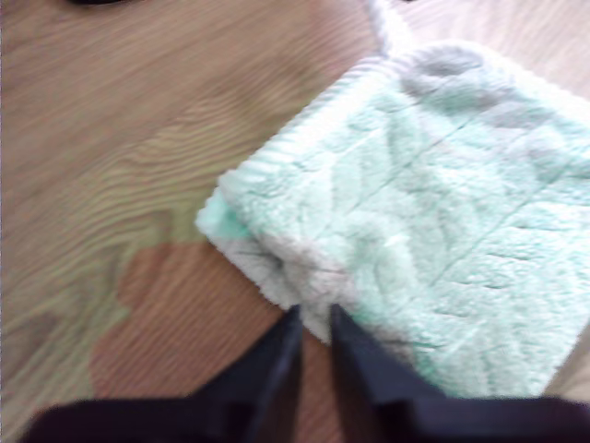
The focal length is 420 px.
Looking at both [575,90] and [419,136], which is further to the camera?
[575,90]

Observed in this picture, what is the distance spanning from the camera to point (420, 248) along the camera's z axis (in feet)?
0.523

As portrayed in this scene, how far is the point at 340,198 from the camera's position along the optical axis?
0.165 meters

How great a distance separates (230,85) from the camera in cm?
22.4

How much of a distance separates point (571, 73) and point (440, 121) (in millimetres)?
104

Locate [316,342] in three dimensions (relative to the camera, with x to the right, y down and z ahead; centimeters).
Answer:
(0.6, 4.7, 17.0)

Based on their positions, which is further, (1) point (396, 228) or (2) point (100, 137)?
(2) point (100, 137)

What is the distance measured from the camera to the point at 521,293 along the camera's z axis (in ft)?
0.495

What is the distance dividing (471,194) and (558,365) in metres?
0.069

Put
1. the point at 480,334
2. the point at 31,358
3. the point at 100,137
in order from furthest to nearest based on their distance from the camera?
1. the point at 100,137
2. the point at 31,358
3. the point at 480,334

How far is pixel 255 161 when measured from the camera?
0.511 ft

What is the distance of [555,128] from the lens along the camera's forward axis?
177 millimetres

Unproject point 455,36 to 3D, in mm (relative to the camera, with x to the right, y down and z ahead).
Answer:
(89, -109, 241)

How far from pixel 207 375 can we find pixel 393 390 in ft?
0.340

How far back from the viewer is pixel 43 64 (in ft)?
0.754

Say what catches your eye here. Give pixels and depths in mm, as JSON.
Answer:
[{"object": "ribbed whitish hem", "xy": [305, 129], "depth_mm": 168}]

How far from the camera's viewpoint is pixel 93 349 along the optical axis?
6.63 inches

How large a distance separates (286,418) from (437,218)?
0.325 feet
